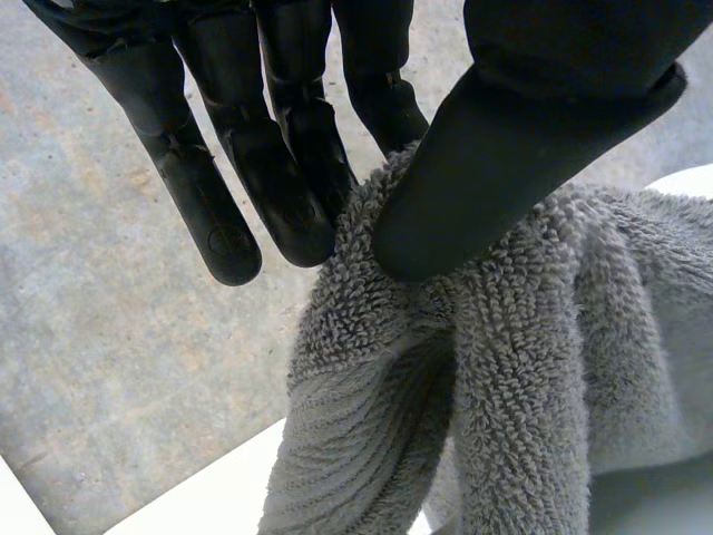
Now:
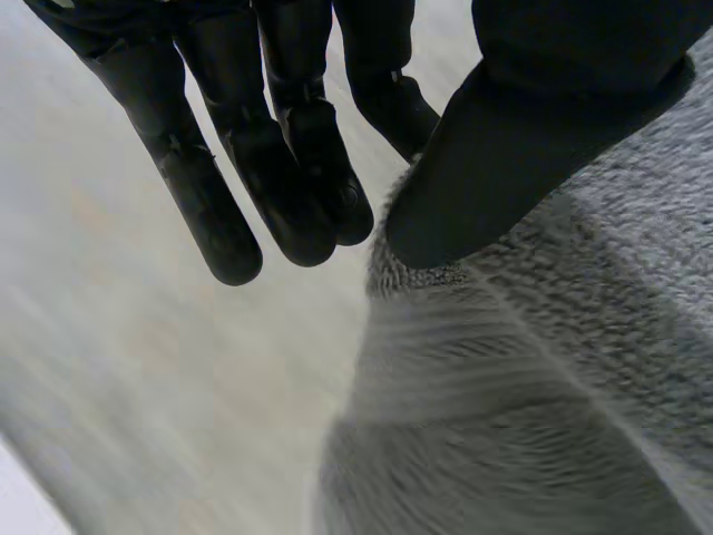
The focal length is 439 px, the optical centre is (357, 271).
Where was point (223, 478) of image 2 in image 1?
[96, 358]
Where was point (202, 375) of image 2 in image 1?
[93, 268]
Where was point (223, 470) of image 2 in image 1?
[97, 351]
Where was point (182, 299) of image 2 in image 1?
[87, 199]
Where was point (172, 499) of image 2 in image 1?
[45, 367]
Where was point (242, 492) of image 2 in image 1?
[111, 371]
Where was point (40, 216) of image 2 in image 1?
out of view
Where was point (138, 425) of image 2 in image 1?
[24, 299]
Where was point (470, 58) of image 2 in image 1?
hidden
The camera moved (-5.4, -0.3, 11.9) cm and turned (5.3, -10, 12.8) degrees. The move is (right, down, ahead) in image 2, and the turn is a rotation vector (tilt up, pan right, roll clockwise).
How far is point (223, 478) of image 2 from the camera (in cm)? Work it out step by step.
In image 1: (96, 358)
Lens distortion: small
Without the rotation = (96, 358) rotated by (-5.3, 10, -12.8) degrees = (213, 437)
Shift in y = 437 - 478 = -41 px
Pixels from centre = 437 - 271 = 166 px
Depth = (focal length * move down - pixels from centre * move ahead) / shift = (439 * (-0.3) - 166 * 11.9) / (-41) = (-131.7 - 1975.4) / (-41) = -2107.1 / (-41) = 51.4 cm
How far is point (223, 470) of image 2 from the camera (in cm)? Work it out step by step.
In image 1: (97, 351)
Lens distortion: small
Without the rotation = (97, 351) rotated by (-5.3, 10, -12.8) degrees = (212, 431)
Shift in y = 431 - 470 = -39 px
Pixels from centre = 431 - 271 = 160 px
Depth = (focal length * move down - pixels from centre * move ahead) / shift = (439 * (-0.3) - 160 * 11.9) / (-39) = (-131.7 - 1904) / (-39) = -2035.7 / (-39) = 52.2 cm
